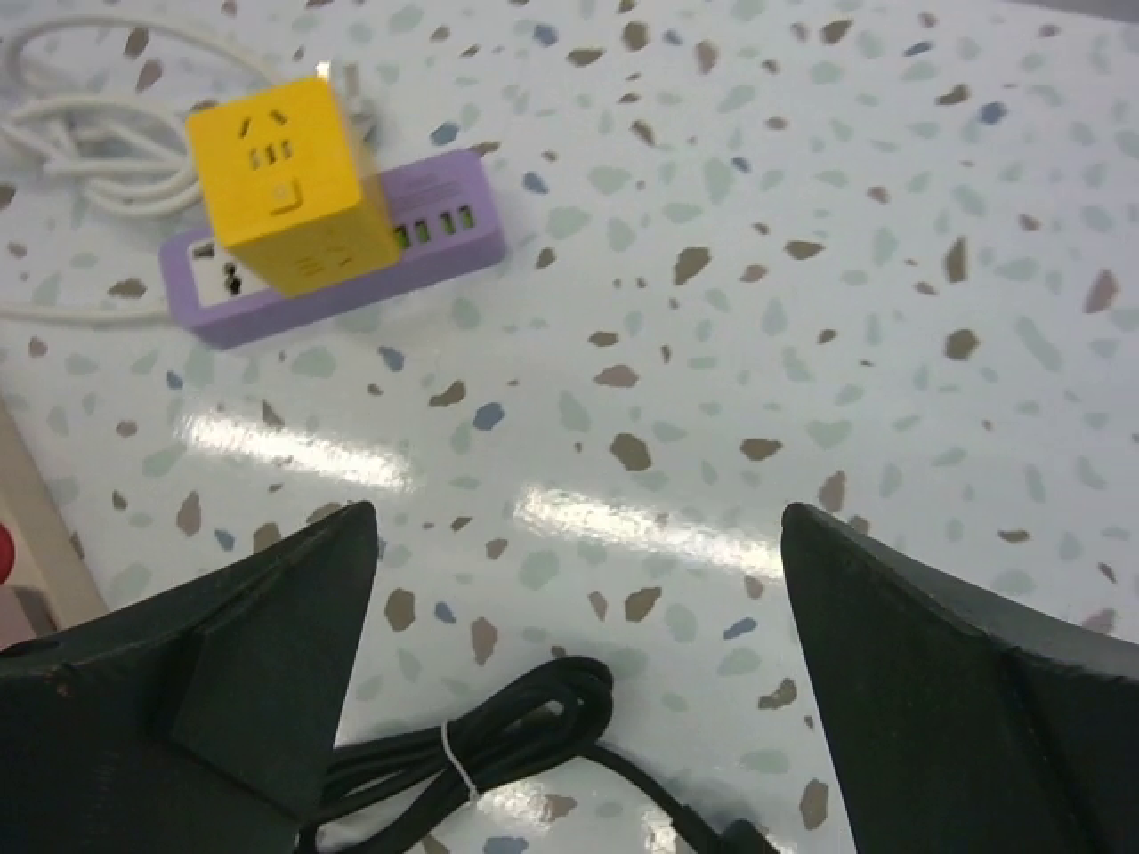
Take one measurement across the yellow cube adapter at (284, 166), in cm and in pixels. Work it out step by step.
Physical size ≈ 8.0 cm
Edges: (261, 91), (321, 286)
Size in the image = √((321 - 261)² + (286 - 91)²) = 204 px
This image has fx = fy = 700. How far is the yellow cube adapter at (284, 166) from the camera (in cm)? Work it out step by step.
Depth = focal length × physical size / size in the image = 700 × 8.0 / 204 = 27.5 cm
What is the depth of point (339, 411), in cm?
34.0
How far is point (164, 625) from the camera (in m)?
0.08
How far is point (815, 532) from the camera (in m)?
0.13
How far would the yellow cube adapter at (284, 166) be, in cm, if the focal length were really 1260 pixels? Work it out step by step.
Depth = focal length × physical size / size in the image = 1260 × 8.0 / 204 = 49.4 cm
